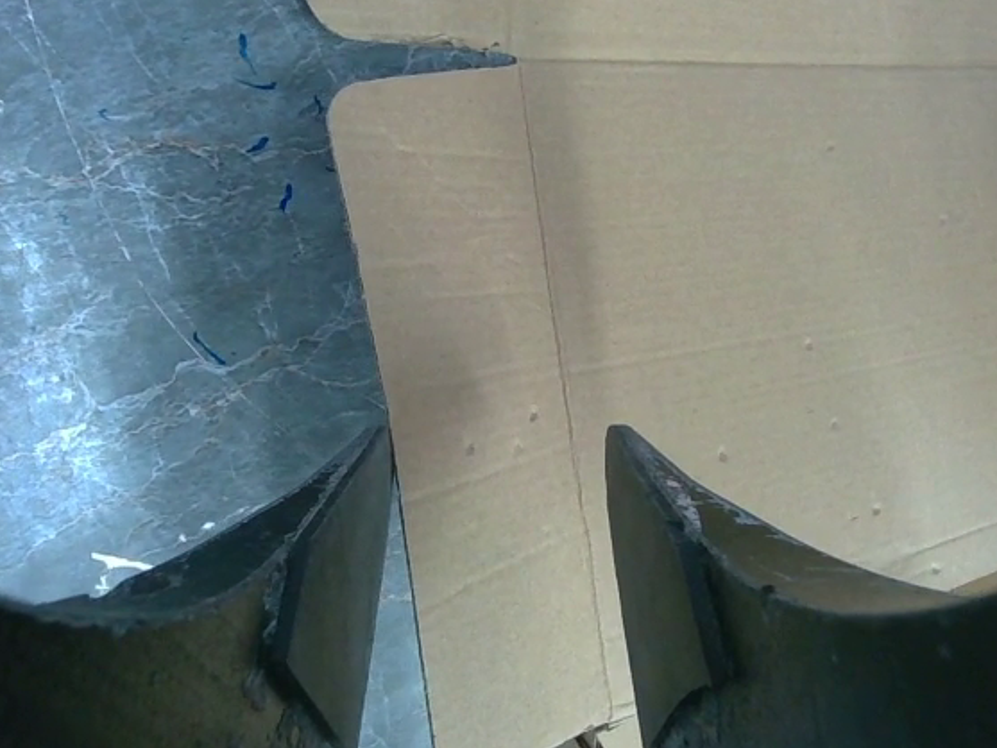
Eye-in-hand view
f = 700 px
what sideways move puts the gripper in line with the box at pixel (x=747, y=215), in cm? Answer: To be in line with the box at pixel (x=747, y=215), the fingertips should slide 7.9 cm right.
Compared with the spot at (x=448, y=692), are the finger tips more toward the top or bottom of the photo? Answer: The finger tips are nearer the top of the photo than the spot at (x=448, y=692).
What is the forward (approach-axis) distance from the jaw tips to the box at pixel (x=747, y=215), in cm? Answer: Projected onto the approach axis, the distance from the fingertips to the box at pixel (x=747, y=215) comes to 8.9 cm.
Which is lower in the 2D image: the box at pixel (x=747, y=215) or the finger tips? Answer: The finger tips are lower in the 2D image.
